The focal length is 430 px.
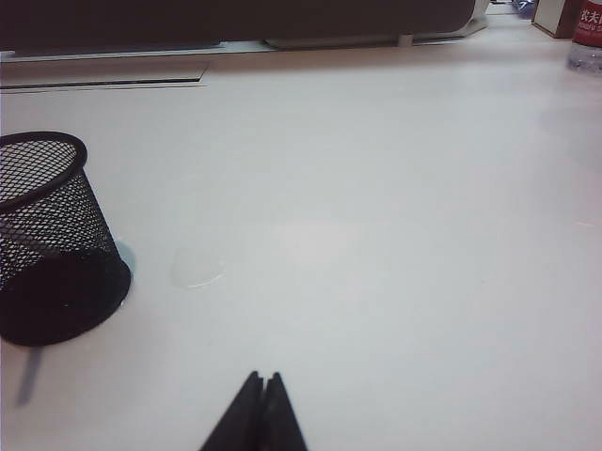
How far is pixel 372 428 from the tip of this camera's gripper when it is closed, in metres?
0.138

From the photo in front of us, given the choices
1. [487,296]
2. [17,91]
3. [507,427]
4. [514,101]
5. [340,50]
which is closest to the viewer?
[507,427]

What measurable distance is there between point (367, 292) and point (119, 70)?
1.948ft

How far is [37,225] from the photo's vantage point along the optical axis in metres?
0.235

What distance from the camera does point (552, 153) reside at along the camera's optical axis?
1.390ft

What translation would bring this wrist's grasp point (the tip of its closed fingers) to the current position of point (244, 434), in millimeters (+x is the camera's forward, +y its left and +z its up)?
(-18, 2, -1)

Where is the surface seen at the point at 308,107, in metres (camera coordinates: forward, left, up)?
(0.539, -0.003, 0.147)

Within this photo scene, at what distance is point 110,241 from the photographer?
0.948ft

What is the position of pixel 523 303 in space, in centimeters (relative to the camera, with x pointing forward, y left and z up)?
(27.2, -13.7, -5.0)

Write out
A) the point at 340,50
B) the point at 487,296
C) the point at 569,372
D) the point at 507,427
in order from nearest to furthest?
the point at 507,427
the point at 569,372
the point at 487,296
the point at 340,50

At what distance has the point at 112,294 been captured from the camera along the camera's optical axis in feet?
0.921

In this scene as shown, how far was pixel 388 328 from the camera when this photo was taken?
0.853ft

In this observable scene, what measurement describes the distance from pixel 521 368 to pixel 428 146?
264 millimetres

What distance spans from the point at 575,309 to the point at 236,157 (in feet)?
1.046

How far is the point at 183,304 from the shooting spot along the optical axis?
28.0cm

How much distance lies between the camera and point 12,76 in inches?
26.61

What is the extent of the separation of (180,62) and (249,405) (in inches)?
28.04

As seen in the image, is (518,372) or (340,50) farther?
(340,50)

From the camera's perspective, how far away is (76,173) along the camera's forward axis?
0.237 m

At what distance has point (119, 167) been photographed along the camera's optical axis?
1.407ft

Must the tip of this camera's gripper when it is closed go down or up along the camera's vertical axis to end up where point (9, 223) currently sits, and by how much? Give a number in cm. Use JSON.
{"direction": "up", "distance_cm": 3.8}

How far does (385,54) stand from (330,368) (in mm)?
593

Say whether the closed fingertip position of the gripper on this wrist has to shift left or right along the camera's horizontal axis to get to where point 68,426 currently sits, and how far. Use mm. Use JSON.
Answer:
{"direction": "left", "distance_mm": 112}

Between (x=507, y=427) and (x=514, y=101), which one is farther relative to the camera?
(x=514, y=101)

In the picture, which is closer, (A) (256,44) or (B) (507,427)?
(B) (507,427)

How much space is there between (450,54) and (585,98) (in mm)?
225

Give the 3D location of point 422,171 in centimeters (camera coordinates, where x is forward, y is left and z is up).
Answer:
(40.5, -11.0, 5.0)
